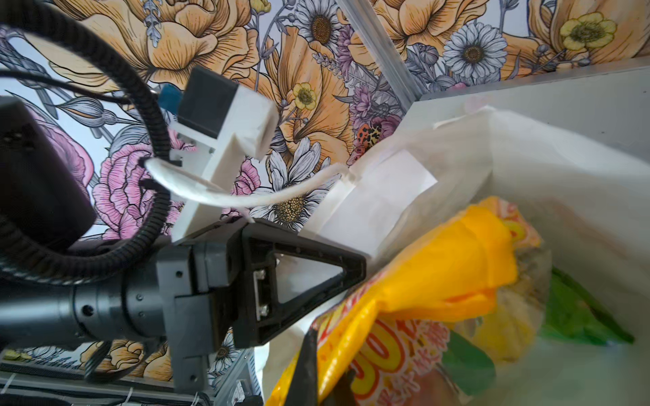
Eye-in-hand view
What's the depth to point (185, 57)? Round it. Approximately 44 cm
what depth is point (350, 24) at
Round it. Approximately 56 cm
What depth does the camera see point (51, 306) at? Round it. Approximately 11 cm
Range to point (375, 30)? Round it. Approximately 57 cm
